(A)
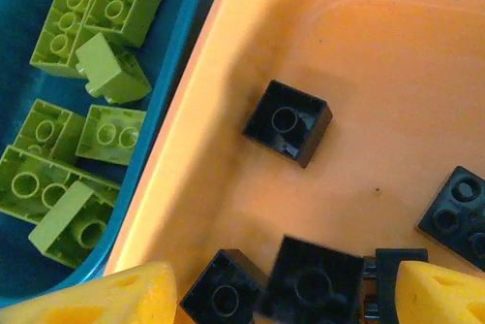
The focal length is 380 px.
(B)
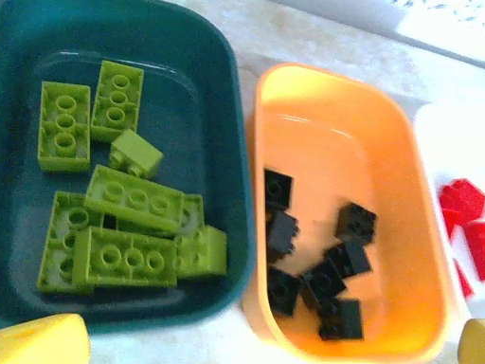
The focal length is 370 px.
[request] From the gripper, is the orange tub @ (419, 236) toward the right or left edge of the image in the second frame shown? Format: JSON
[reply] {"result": "right"}
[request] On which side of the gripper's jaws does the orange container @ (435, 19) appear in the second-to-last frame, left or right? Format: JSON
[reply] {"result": "right"}
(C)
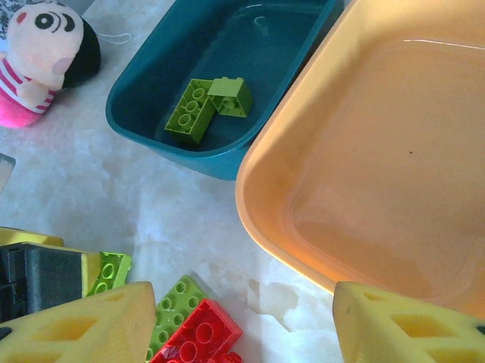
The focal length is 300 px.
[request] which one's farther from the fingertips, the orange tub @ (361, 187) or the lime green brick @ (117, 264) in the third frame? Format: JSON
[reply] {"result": "lime green brick"}
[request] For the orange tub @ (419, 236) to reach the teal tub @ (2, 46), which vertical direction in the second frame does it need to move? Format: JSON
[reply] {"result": "up"}
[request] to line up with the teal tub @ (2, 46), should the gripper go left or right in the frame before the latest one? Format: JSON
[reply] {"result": "left"}
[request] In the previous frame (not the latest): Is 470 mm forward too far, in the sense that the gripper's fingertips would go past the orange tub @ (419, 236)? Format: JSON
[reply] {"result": true}
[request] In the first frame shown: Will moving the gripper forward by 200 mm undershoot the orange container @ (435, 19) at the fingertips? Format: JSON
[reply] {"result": false}
